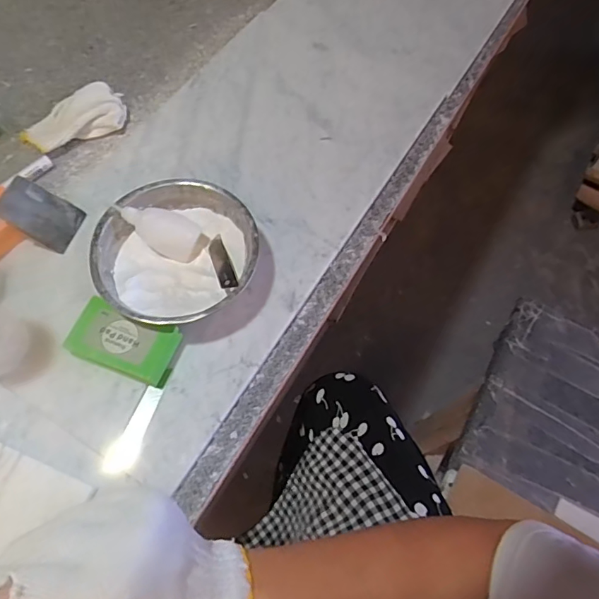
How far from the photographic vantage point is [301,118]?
0.62 m

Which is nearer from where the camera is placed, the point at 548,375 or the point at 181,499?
the point at 181,499

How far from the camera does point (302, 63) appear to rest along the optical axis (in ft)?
2.17

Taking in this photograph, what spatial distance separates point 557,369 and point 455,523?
38.4 centimetres

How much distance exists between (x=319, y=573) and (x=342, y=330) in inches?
40.85

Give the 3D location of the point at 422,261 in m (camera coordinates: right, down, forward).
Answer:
(0.359, -0.113, 1.396)

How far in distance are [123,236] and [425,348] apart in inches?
41.14

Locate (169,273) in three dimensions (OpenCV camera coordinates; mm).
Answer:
(-135, -27, 493)

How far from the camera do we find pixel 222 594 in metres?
0.27

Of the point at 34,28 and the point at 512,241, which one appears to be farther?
the point at 512,241

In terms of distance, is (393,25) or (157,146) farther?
(393,25)

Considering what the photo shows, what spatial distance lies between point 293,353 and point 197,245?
0.507 feet

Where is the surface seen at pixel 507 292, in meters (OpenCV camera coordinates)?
(0.587, -0.019, 1.345)

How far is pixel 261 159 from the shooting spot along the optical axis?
58.6 centimetres

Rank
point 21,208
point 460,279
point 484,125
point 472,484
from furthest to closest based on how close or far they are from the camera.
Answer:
point 484,125 → point 460,279 → point 472,484 → point 21,208

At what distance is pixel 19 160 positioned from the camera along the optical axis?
0.60m

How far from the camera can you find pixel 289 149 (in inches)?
23.29

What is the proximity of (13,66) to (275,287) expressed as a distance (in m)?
0.50

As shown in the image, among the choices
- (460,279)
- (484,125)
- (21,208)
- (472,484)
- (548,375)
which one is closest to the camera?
(21,208)

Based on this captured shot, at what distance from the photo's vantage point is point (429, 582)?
304 millimetres

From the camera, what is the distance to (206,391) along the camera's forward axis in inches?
18.38

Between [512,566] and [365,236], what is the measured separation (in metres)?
0.37

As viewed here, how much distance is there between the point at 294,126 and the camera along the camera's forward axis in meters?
0.61
